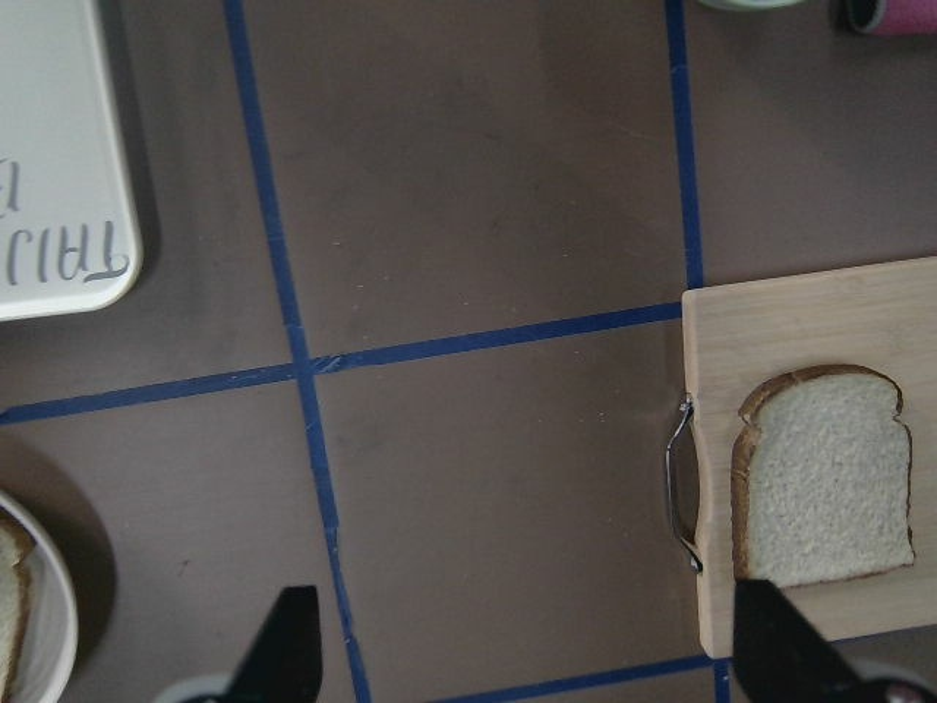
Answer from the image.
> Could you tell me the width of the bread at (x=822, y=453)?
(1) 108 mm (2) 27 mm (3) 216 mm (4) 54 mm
1
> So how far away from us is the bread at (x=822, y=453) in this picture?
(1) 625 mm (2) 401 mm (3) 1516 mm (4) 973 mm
2
